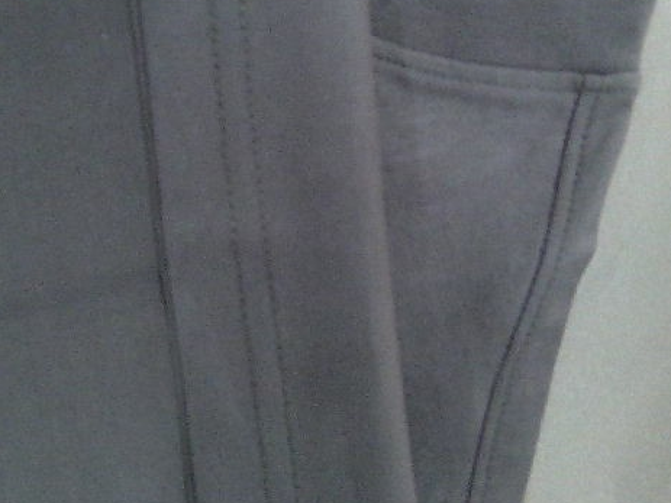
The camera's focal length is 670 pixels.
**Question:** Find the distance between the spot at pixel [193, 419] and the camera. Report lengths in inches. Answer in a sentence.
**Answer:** In this image, the depth of the spot at pixel [193, 419] is roughly 5.6 in.

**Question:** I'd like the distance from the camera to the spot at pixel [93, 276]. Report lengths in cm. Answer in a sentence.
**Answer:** The depth of the spot at pixel [93, 276] is 13.8 cm.

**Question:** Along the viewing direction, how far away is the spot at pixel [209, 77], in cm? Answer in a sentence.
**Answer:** The distance between the lens and the spot at pixel [209, 77] is 14.1 cm.

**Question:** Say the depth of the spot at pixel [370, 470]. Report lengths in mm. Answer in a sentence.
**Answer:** From the viewpoint of this photo, the spot at pixel [370, 470] is 150 mm away.

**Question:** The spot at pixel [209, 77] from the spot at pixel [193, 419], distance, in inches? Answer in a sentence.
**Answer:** The spot at pixel [209, 77] and the spot at pixel [193, 419] sit about 2.9 in from each other.

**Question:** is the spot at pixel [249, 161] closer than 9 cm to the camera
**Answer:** no

